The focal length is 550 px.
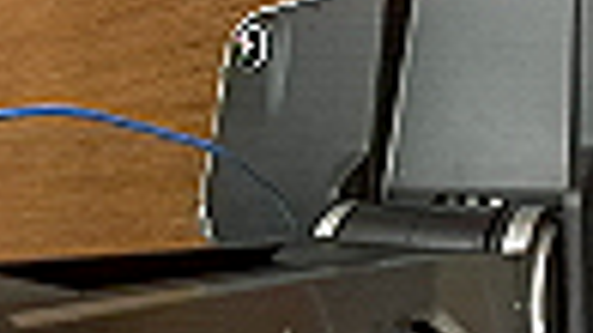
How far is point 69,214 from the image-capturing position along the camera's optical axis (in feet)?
3.982

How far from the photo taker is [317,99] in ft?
1.922

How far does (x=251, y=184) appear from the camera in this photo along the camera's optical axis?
0.627 meters

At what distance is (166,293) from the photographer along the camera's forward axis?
171mm

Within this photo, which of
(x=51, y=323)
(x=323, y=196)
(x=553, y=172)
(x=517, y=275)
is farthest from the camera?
(x=323, y=196)

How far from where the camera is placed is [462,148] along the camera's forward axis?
0.501m

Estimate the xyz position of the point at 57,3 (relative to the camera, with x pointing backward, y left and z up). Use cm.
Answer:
(-134.4, 55.1, 38.6)

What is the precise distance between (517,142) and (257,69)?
31.7 cm

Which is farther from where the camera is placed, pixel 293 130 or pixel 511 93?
pixel 293 130

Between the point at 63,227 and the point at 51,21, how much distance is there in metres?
0.488

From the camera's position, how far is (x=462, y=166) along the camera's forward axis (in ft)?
1.627

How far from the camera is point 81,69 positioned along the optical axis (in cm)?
126.2

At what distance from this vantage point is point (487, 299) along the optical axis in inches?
12.40

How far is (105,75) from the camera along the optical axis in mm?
1205

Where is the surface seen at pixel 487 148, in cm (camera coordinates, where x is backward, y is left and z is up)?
(-48.5, -17.5, 1.6)

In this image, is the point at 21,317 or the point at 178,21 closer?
the point at 21,317

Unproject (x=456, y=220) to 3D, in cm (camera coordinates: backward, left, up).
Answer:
(-37.1, -11.1, -3.8)

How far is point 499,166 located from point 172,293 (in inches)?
14.63

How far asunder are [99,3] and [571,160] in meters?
1.107

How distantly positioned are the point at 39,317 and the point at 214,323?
0.052m

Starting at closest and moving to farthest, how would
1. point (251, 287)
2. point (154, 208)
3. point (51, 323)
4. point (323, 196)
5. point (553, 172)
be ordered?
point (51, 323)
point (251, 287)
point (553, 172)
point (323, 196)
point (154, 208)

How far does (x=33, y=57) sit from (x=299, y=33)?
994 millimetres

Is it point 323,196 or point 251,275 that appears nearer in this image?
point 251,275
